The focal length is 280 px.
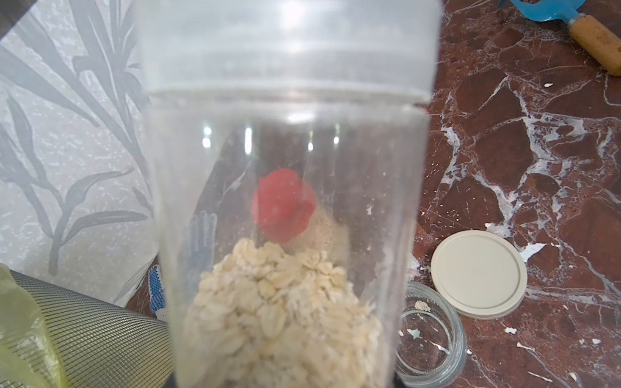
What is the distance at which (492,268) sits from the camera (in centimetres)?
28.1

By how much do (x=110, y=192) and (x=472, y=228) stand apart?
1.902ft

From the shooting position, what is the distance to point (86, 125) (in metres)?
0.463

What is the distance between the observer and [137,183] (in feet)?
1.773

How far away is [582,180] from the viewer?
11.90 inches

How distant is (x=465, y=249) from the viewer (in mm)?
300

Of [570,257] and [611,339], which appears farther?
[570,257]

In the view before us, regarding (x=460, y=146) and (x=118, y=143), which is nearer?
(x=460, y=146)

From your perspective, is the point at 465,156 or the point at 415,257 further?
the point at 465,156

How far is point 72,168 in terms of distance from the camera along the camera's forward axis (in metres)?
0.457

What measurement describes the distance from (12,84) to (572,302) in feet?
2.318

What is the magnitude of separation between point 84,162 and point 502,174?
24.42 inches

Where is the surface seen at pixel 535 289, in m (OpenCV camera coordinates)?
(0.208, 0.083, 0.274)

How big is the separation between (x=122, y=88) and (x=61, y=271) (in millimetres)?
321

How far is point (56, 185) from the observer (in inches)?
17.49

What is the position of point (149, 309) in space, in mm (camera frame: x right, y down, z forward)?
(-289, 194, 487)

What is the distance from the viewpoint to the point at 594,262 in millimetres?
266

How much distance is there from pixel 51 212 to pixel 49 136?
0.116m

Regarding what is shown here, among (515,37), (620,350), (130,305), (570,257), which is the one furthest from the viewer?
(130,305)

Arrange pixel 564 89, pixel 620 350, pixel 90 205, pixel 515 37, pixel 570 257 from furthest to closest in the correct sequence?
pixel 90 205, pixel 515 37, pixel 564 89, pixel 570 257, pixel 620 350

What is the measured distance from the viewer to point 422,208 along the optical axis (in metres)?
0.359

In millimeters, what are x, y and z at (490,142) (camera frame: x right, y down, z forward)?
(218, -57, 363)

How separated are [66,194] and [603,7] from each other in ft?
2.648
